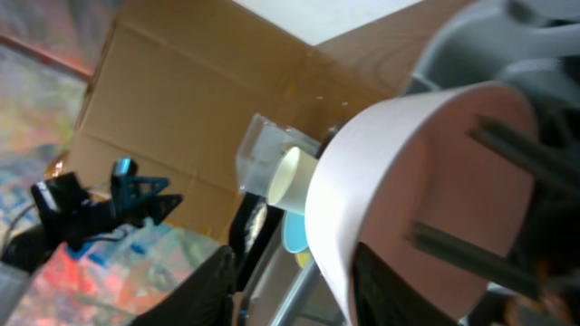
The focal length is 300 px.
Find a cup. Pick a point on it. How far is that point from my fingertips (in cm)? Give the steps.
Where the fingertips would meet: pixel (286, 269), depth ~ 9.5 cm
Cup: pixel (296, 166), depth ~ 31.3 cm
Ahead = object depth - fingertip depth = 31.3 - 9.5 = 21.8 cm
Right of the fingertips ~ 1.0 cm
Down from the fingertips ~ -3.0 cm
Distance = sqrt(ahead**2 + right**2 + down**2) = sqrt(21.8**2 + 1.0**2 + (-3.0)**2) = 22.0 cm
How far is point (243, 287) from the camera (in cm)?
55.1
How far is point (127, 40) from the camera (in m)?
0.926
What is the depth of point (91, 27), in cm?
91.9
